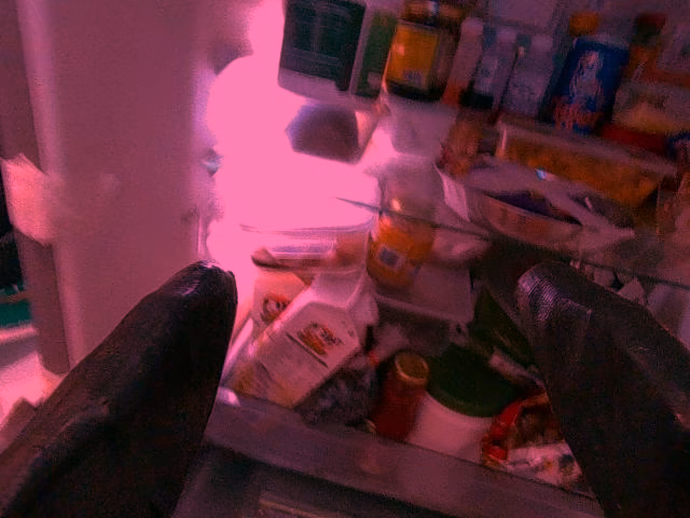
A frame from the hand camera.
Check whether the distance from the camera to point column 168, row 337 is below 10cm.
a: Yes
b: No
a
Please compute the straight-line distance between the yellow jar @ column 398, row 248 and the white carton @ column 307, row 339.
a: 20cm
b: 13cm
b
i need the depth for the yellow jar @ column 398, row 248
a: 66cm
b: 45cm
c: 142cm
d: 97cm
b
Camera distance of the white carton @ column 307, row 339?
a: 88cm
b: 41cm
b
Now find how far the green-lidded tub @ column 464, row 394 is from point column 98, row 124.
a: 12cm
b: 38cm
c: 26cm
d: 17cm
b
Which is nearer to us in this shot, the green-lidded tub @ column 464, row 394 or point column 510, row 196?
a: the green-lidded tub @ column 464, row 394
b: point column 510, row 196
b
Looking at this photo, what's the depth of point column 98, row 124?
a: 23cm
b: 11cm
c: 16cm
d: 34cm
a
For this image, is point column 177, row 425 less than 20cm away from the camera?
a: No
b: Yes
b
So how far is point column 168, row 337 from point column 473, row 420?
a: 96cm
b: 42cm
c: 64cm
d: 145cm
b
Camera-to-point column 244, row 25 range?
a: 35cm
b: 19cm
a
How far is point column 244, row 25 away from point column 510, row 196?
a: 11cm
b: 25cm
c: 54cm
b
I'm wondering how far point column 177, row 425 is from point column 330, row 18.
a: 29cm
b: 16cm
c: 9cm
a
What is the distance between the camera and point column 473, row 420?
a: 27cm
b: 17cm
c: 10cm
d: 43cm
d
